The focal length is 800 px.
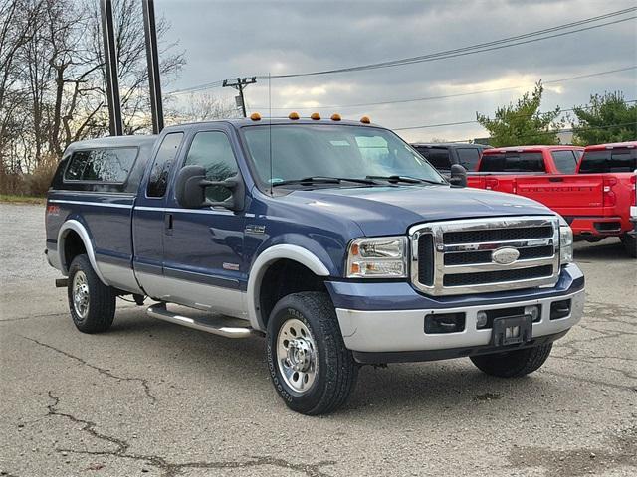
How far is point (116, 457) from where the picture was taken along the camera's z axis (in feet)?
14.9

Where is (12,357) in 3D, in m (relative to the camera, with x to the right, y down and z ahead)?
(-2.76, 1.07, 7.24)

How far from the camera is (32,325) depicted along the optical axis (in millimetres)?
8883

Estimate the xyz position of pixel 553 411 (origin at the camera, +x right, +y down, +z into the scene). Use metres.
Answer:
(1.53, 1.13, 5.22)

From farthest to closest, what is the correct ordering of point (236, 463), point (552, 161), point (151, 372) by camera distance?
1. point (552, 161)
2. point (151, 372)
3. point (236, 463)

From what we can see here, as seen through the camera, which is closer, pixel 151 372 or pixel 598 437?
pixel 598 437

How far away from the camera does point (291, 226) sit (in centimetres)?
537

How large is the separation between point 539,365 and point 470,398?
74 centimetres

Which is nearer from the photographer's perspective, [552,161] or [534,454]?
[534,454]

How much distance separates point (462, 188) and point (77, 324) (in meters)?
4.53

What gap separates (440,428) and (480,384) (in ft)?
3.87

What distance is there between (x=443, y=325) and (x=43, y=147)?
122 ft

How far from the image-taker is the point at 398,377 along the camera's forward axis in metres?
6.22

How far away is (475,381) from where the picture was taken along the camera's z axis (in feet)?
20.0

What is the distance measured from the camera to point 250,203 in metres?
5.84

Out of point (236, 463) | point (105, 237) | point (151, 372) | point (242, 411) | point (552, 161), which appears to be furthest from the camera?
point (552, 161)

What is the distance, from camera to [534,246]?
5.28 m

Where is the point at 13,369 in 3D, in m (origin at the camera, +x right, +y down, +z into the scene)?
(-2.56, 1.10, 6.76)

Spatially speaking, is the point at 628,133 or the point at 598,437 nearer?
the point at 598,437

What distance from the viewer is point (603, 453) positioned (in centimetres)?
441

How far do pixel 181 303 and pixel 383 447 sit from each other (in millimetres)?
2829

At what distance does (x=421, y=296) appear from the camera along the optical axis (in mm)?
4836

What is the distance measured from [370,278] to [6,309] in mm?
6682
